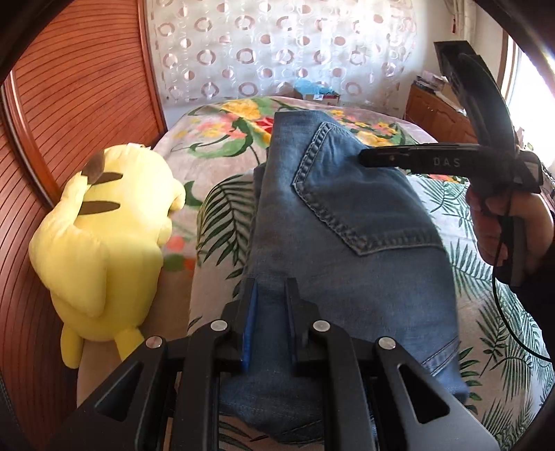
[request] I need to know: is the jeans at pixel (339, 243) over 200 millimeters from the camera? Answer yes or no.
[reply] no
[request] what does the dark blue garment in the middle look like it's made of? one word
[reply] Denim
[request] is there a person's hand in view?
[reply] Yes, a hand is gripping a black device on the right.
[request] What is the distance between the camera and the yellow plush toy at pixel (104, 236)? Answer in mm.
[reply] about 248 millimeters
[request] how far between the bed at pixel (215, 146) and the spot at pixel (322, 98)
Answer in mm.
[reply] about 1197 millimeters
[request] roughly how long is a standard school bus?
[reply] Around 11 to 14 metres
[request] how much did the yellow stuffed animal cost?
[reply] I can't tell its price from the photo.
